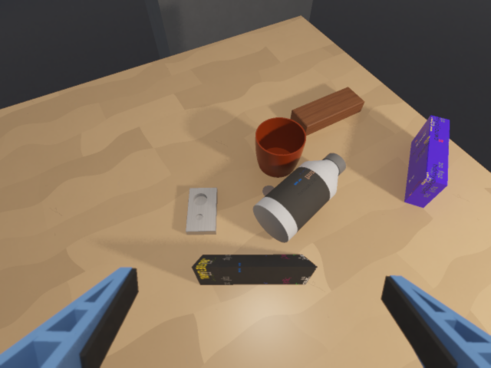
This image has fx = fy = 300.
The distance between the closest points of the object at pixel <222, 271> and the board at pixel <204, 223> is 2.5 centimetres.
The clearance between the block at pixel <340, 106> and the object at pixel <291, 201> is 6.2 centimetres.
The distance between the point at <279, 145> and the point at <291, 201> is 13.2 centimetres.
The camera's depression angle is 57 degrees.
